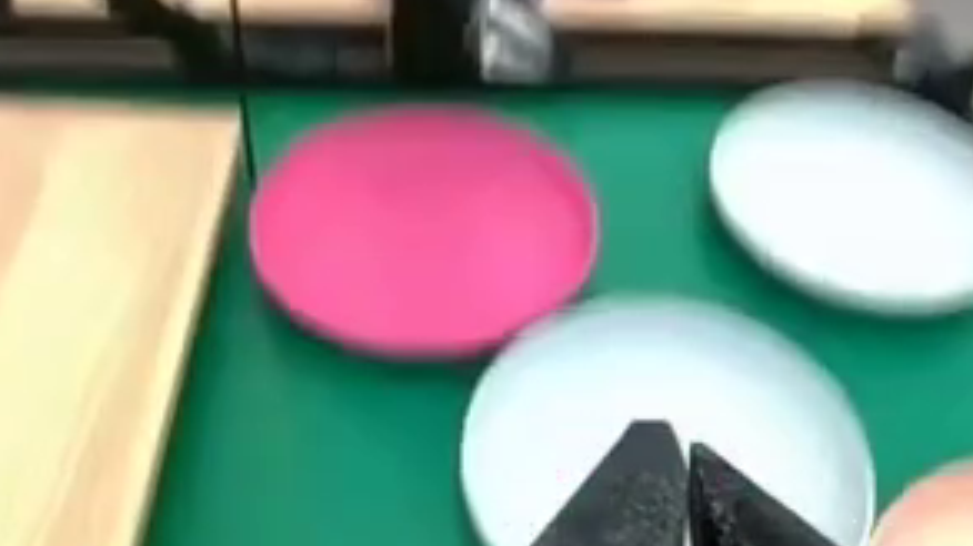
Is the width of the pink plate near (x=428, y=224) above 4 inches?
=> yep
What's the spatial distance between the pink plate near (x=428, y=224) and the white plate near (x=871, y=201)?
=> From the pink plate near (x=428, y=224) to the white plate near (x=871, y=201) it is 10.8 inches.
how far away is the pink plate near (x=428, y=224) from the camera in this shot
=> The range from the camera to the pink plate near (x=428, y=224) is 24.4 inches.
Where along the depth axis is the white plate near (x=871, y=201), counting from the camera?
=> Looking through the camera, the white plate near (x=871, y=201) is about 26.3 inches away.
